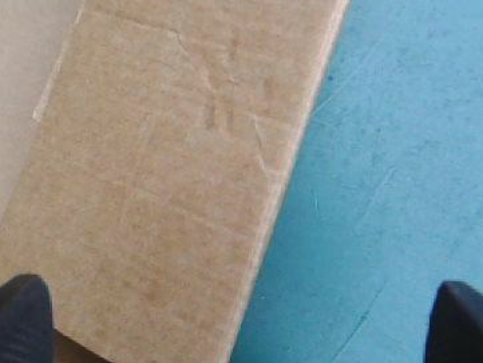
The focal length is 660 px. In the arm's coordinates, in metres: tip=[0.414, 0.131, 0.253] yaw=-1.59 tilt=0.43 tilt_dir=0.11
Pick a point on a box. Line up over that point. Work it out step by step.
Box: pixel (173, 105)
Spot straight below the gripper: (248, 285)
Error right in the picture: about -0.024 m
Error up in the picture: about 0.050 m
Picture right, in the arm's axes = (cos(yaw), sin(yaw)) = (cos(-1.59), sin(-1.59)) = (-0.019, -1.000)
Picture up, in the arm's axes = (-sin(yaw), cos(yaw)) = (1.000, -0.019)
Move = error right * picture right + error up * picture up = -0.024 * (-0.019, -1.000) + 0.050 * (1.000, -0.019) = (0.050, 0.023) m
New position = tip + move = (0.414, 0.131) + (0.050, 0.023) = (0.464, 0.154) m
Distance to move = sqrt(0.050^2 + 0.023^2) = 0.055 m
Lined up before the move (within 0.02 m)? 0.055 >= 0.02, so no
